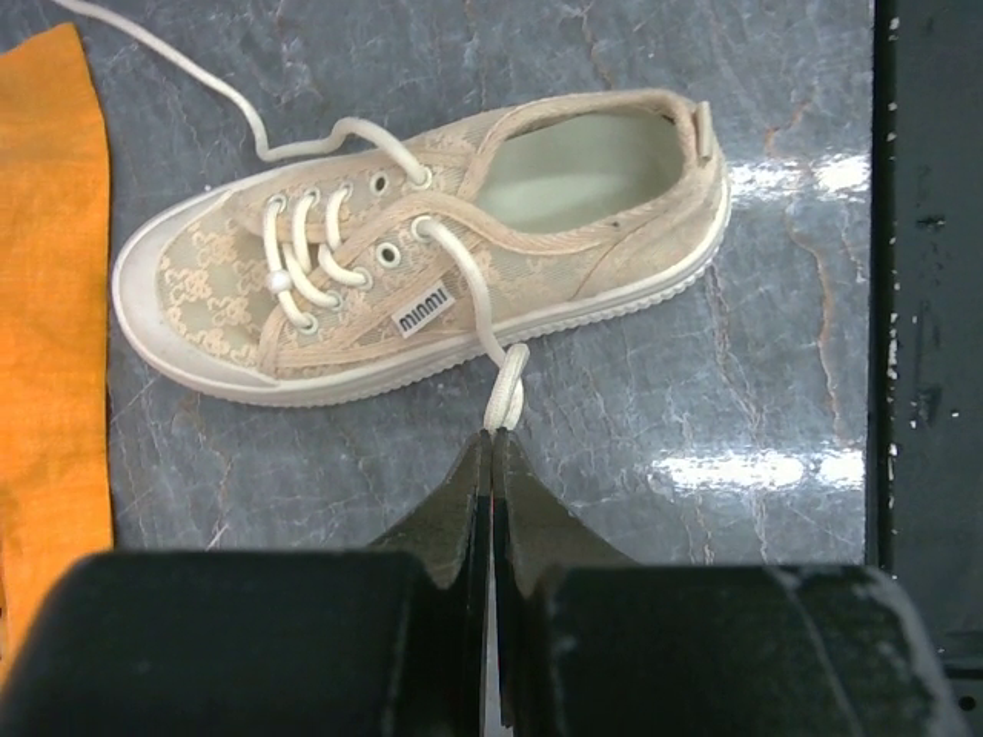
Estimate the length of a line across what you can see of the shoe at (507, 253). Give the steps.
Actual span ≈ 20.6 cm
Endpoints: (174, 206), (693, 280)
Apparent span = √((693 − 174)² + (280 − 206)²) = 524 px
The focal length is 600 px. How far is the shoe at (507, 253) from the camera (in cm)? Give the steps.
Distance from the camera = focal length × actual span ÷ apparent span = 600 × 20.6 ÷ 524 = 23.6 cm
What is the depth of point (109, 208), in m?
0.287
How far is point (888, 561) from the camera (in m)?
0.251
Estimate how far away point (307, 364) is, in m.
0.231
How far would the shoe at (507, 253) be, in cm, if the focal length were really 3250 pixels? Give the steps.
Distance from the camera = focal length × actual span ÷ apparent span = 3250 × 20.6 ÷ 524 = 127.8 cm
